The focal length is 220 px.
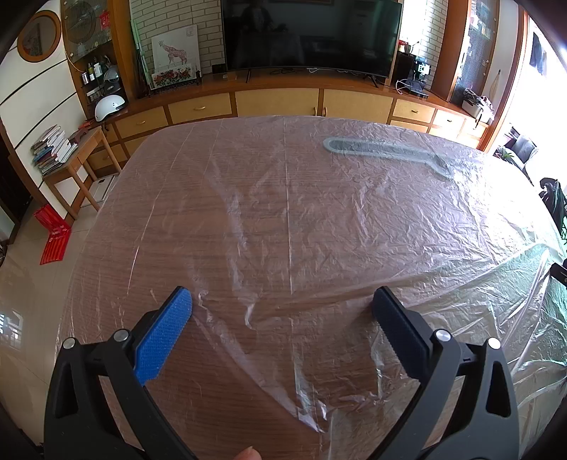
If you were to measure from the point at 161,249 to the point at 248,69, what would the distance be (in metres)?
1.576

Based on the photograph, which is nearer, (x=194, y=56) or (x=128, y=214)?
(x=128, y=214)

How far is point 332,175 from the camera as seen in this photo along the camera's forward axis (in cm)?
16.6

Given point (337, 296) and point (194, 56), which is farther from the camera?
point (194, 56)

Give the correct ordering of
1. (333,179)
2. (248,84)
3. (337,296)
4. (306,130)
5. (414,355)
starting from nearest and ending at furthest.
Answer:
(414,355) → (337,296) → (333,179) → (306,130) → (248,84)

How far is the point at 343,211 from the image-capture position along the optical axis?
0.474 feet

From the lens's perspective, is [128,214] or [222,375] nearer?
[222,375]

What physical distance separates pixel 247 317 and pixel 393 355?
8.0 cm

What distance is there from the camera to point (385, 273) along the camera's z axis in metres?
0.118

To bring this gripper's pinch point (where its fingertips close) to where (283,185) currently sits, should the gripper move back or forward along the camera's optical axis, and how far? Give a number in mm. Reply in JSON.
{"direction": "forward", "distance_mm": 28}

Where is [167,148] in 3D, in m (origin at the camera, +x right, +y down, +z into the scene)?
(-0.119, -0.088, 0.194)

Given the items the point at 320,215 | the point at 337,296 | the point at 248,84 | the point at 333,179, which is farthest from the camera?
the point at 248,84

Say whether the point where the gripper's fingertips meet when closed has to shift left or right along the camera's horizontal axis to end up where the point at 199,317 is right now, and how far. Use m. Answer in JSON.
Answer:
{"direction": "left", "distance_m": 0.042}

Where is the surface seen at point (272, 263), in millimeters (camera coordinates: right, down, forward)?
(-5, 18, 122)

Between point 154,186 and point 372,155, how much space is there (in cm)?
20.0

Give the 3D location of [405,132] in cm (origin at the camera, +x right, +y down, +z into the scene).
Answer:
(15.9, -12.7, 22.4)

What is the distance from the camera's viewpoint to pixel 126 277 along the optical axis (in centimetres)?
11.3

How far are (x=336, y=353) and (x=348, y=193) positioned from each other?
110 mm

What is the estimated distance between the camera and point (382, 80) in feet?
4.208

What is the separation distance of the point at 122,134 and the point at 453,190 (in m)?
1.840

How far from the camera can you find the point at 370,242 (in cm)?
13.0

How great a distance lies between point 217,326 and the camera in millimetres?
101

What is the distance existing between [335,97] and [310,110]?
0.199 meters

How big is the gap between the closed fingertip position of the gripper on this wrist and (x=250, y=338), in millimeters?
40

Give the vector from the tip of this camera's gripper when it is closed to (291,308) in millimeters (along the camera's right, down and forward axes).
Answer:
(6, 4, -24)

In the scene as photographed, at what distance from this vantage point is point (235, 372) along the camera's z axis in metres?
0.087

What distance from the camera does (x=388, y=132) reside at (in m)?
0.218
